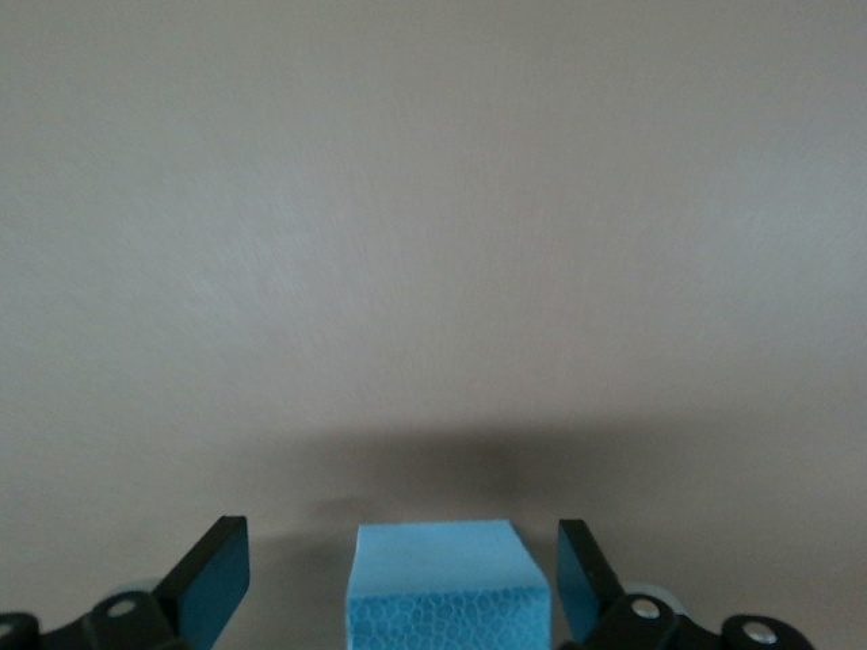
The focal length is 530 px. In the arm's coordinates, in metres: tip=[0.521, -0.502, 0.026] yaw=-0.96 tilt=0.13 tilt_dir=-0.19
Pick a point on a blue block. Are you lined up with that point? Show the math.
Blue block: pixel (453, 585)
Where the gripper would land: (404, 529)
Offset right in the image: about 0.012 m
Offset up in the image: about -0.004 m
Image right, in the arm's axes = (cos(yaw), sin(yaw)) = (cos(-0.96), sin(-0.96)) = (0.574, -0.819)
Image up, in the arm's axes = (-sin(yaw), cos(yaw)) = (0.819, 0.574)
Move = offset right * image right + offset up * image up = 0.012 * (0.574, -0.819) + (-0.004) * (0.819, 0.574) = (0.004, -0.012) m
New position = tip + move = (0.521, -0.502) + (0.004, -0.012) = (0.525, -0.514) m
Distance to move = sqrt(0.004^2 + (-0.012)^2) = 0.013 m
Lined up (within 0.02 m)? 0.013 < 0.02, so yes
